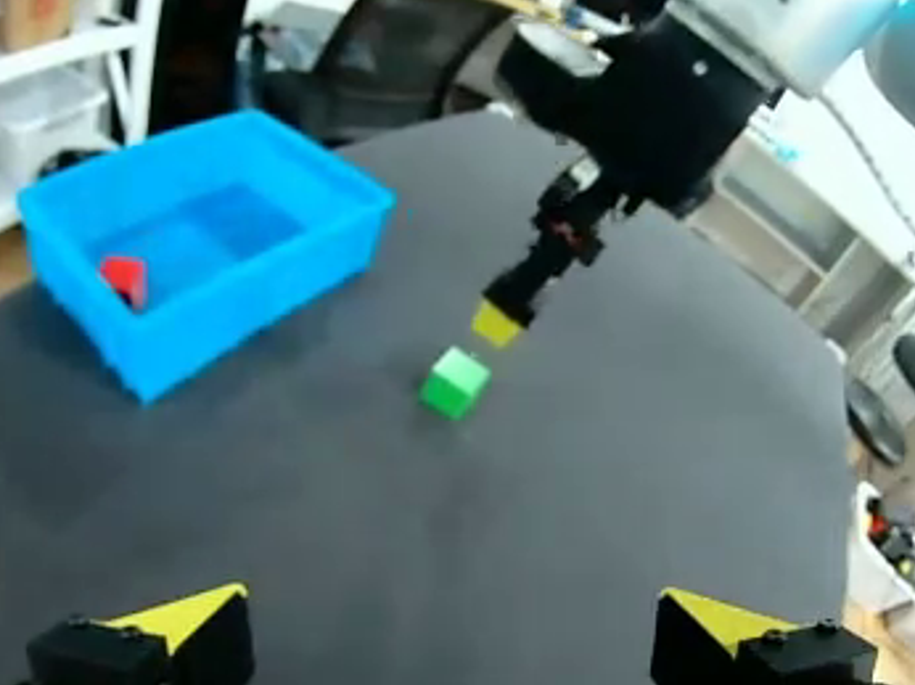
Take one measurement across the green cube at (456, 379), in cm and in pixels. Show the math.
True size ≈ 4.2 cm
Edge pixels: (436, 411), (471, 358)
Size in the image = √((471 - 436)² + (411 - 358)²) = 64 px
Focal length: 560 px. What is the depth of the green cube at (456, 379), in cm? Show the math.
Distance = focal length · true size / size in the image = 560 · 4.2 / 64 = 36.8 cm
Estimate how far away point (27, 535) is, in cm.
21.7
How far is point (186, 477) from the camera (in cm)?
27.7
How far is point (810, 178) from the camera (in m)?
2.055
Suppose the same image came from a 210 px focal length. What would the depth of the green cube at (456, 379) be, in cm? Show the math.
Distance = focal length · true size / size in the image = 210 · 4.2 / 64 = 13.8 cm
